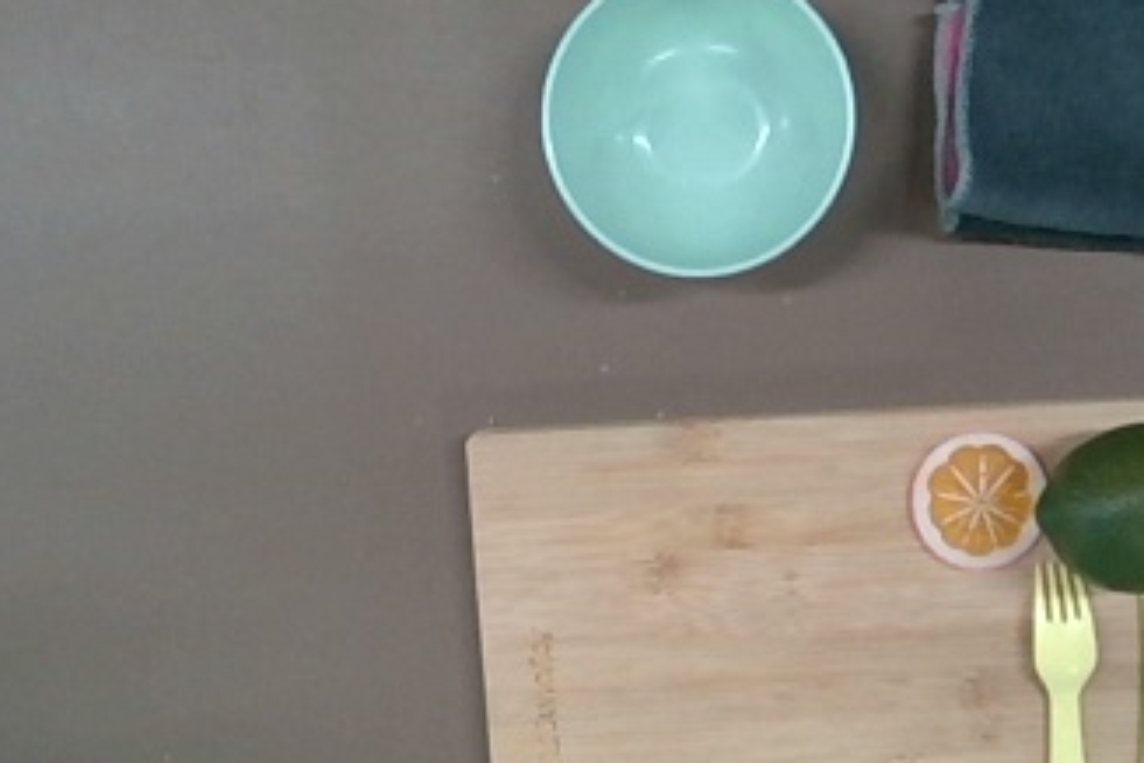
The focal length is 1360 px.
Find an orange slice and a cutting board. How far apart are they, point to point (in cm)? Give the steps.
Orange slice: at (977, 481), depth ≈ 56.4 cm
Cutting board: at (767, 722), depth ≈ 58.2 cm
Offset in the image plane ≈ 13.6 cm
Depth offset = 58.2 − 56.4 = 1.8 cm
Total distance = √(offset in the image plane² + depth offset²) = √(13.6² + 1.8²) = 13.7 cm
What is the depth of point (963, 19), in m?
0.549
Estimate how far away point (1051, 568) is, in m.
0.566
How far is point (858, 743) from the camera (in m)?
0.582
